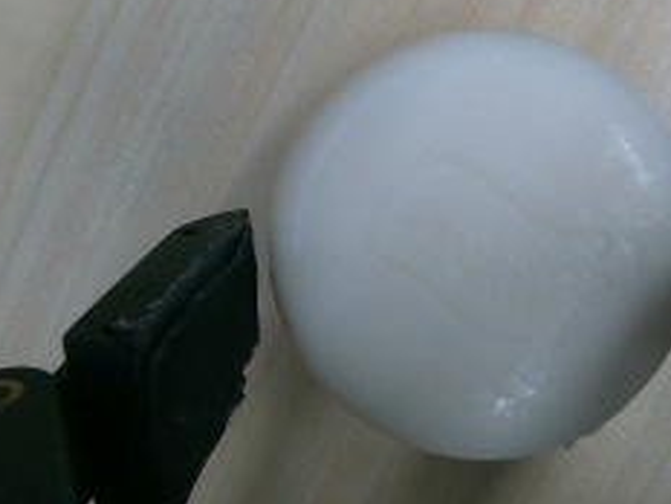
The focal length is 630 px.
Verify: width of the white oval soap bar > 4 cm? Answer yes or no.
yes
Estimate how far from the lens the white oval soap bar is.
9.0 cm
